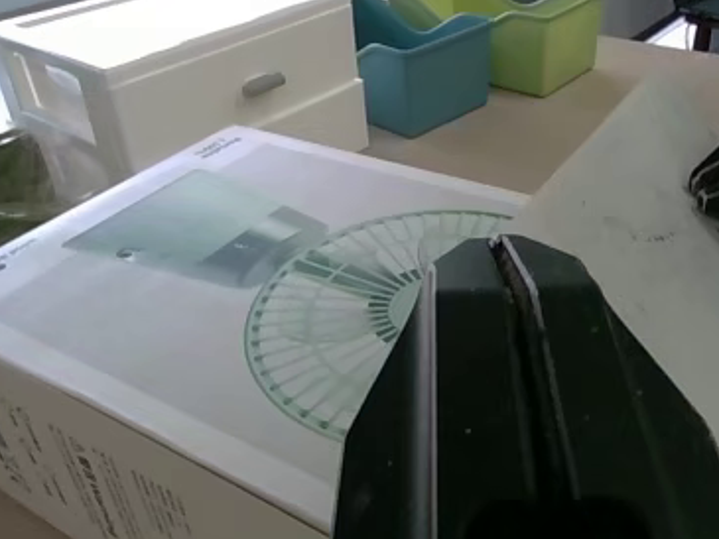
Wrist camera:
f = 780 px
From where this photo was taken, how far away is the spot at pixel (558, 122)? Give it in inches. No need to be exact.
approximately 21in
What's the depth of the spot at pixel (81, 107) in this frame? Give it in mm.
approximately 398mm
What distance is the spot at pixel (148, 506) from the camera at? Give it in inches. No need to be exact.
approximately 9in
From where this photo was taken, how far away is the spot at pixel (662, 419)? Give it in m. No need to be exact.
approximately 0.06m
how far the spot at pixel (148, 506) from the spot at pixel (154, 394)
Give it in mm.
approximately 33mm
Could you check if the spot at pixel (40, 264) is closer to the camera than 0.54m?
yes
